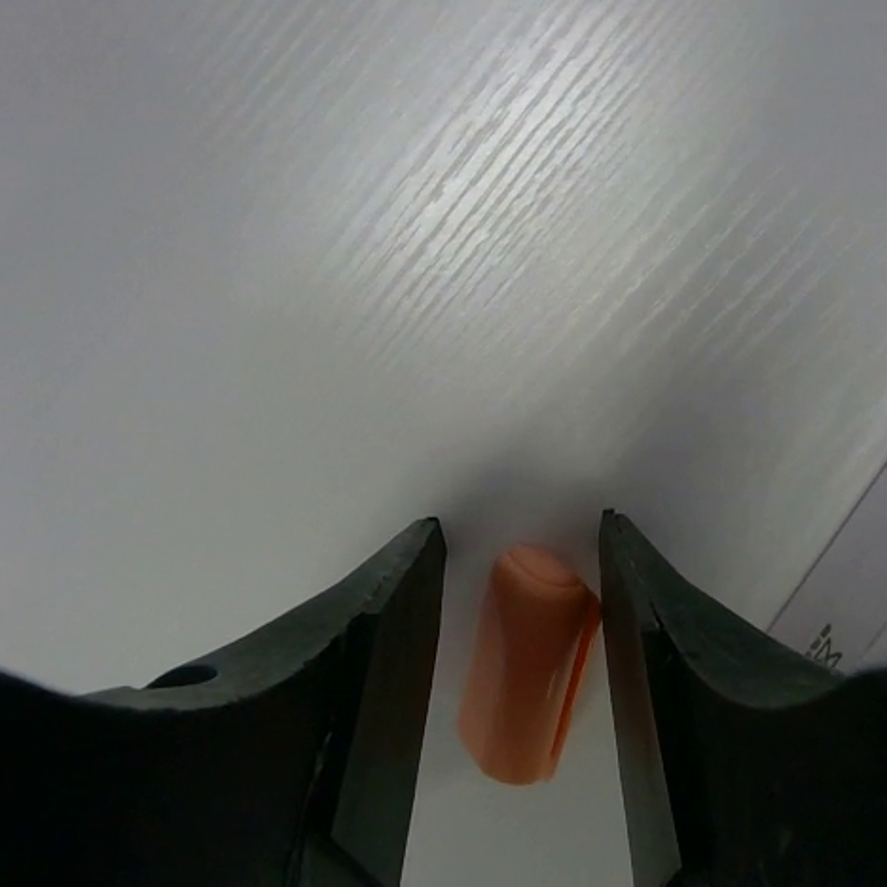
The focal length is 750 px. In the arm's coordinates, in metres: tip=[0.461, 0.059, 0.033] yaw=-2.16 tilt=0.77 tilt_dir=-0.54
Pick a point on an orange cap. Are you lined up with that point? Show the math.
Orange cap: at (539, 620)
Where the gripper would land if it went straight down: (519, 534)
Offset right in the image ≈ 0.004 m
Offset up in the image ≈ -0.012 m
Image right, in the arm's axes = (cos(yaw), sin(yaw)) = (cos(-2.16), sin(-2.16)) = (-0.556, -0.831)
Image up, in the arm's axes = (-sin(yaw), cos(yaw)) = (0.831, -0.556)
Move = offset right · image right + offset up · image up = 0.004 · (-0.556, -0.831) + (-0.012) · (0.831, -0.556) = (-0.012, 0.003) m
Target = tip + move = (0.461, 0.059) + (-0.012, 0.003) = (0.449, 0.062) m
Distance to move = √((-0.012)² + 0.003²) = 0.012 m
Lined up (within 0.02 m)? 0.012 < 0.02, so yes
